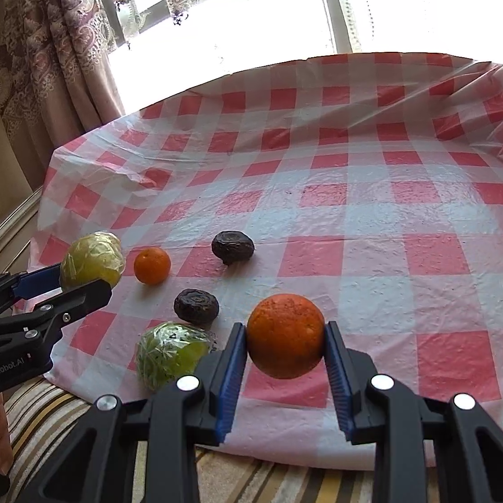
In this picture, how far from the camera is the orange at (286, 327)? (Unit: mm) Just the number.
109
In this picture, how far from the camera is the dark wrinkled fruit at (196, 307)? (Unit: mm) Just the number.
203
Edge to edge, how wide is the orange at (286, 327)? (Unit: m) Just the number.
0.032
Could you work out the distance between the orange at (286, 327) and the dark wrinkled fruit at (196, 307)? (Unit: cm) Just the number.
11.7
